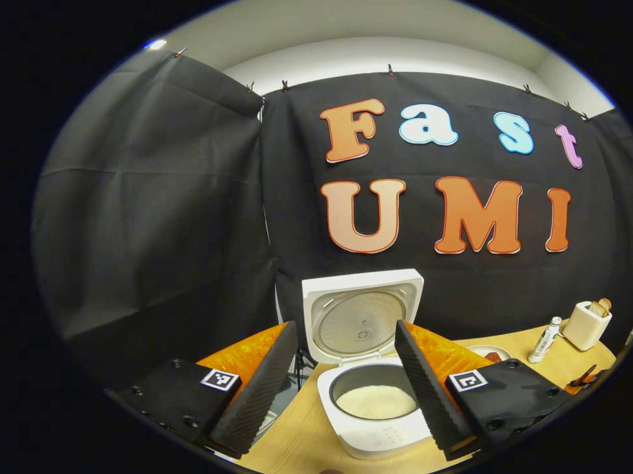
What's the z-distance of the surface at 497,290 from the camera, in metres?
About 0.561 m from the camera.
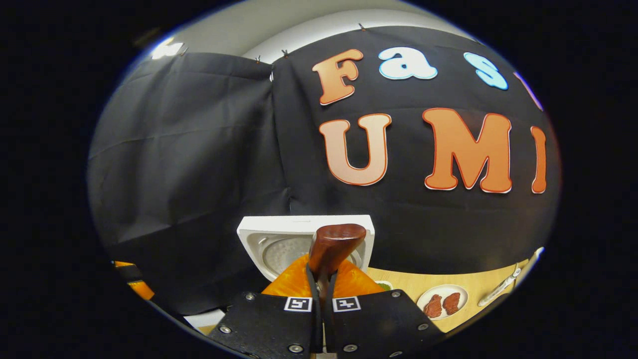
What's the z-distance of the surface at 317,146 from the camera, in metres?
About 0.746 m from the camera.
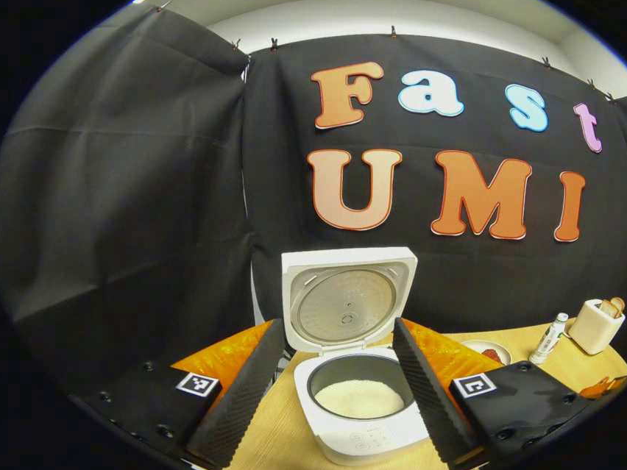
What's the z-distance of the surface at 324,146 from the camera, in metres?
About 0.770 m from the camera.
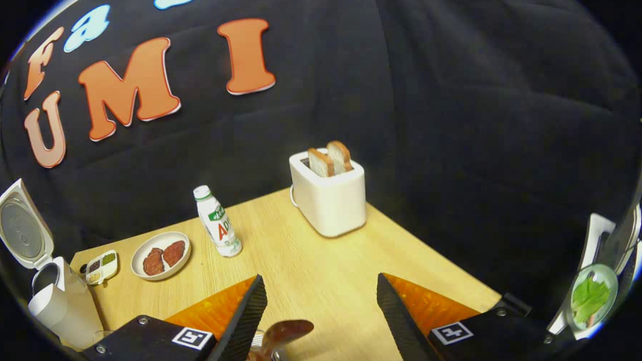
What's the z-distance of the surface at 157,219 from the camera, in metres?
About 0.674 m from the camera.
